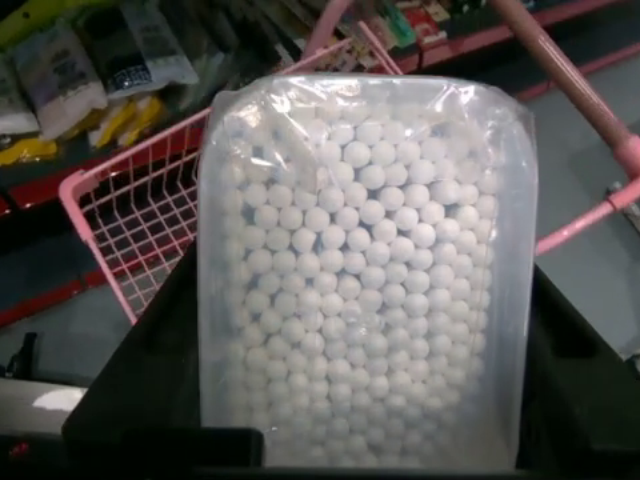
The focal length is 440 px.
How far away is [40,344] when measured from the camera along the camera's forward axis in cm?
110.2

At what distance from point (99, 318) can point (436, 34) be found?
110.6cm

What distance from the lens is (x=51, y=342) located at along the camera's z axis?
1109 mm

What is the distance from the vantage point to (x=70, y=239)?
3.519 feet

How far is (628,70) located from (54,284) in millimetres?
2375

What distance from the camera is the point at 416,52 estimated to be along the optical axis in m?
0.997

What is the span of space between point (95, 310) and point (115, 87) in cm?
68.7

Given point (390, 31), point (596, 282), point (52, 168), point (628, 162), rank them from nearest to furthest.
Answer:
point (628, 162) < point (52, 168) < point (390, 31) < point (596, 282)

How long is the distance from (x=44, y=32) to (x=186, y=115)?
10.17 inches

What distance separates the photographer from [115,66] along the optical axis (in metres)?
0.700

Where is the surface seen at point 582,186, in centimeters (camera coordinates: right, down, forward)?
(102.8, -21.2, 172.4)

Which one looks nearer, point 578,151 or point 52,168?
point 52,168

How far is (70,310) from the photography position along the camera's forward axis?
1135 millimetres

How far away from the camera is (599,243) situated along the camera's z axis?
1.650 meters

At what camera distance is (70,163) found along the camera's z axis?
72.9 cm

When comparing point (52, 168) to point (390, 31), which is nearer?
point (52, 168)

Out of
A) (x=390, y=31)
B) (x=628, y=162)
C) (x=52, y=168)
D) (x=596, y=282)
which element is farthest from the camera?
(x=596, y=282)

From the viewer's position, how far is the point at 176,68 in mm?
729

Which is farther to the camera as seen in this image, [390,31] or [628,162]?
[390,31]

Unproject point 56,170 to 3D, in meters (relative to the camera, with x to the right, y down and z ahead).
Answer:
(-0.441, -0.117, 0.723)

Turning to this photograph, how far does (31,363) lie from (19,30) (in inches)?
30.79

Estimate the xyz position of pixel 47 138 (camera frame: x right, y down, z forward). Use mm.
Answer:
(-448, -168, 708)

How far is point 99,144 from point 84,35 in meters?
0.182
